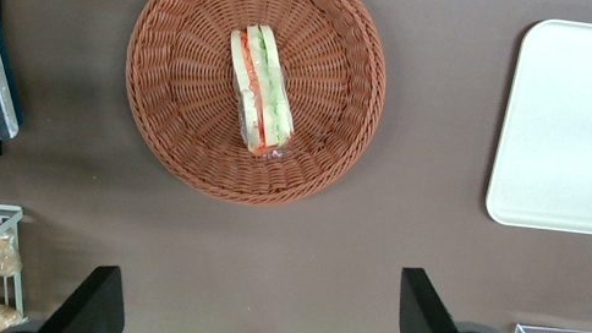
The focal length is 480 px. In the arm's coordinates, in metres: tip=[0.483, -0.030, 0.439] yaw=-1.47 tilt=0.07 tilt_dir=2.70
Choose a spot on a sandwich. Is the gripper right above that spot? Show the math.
Sandwich: at (261, 89)
Where the gripper would land: (301, 86)
Gap right in the picture ≈ -0.039 m
Gap up in the picture ≈ 0.008 m
Picture right, in the arm's axes = (cos(yaw), sin(yaw)) = (cos(-1.47), sin(-1.47)) = (0.101, -0.995)
Picture up, in the arm's axes = (-sin(yaw), cos(yaw)) = (0.995, 0.101)
Move = gap right * picture right + gap up * picture up = -0.039 * (0.101, -0.995) + 0.008 * (0.995, 0.101) = (0.004, 0.040) m
New position = tip + move = (0.483, -0.030) + (0.004, 0.040) = (0.487, 0.010) m
Length of the move = sqrt(0.004^2 + 0.040^2) = 0.040 m
Lined up (within 0.02 m)? 0.040 >= 0.02, so no
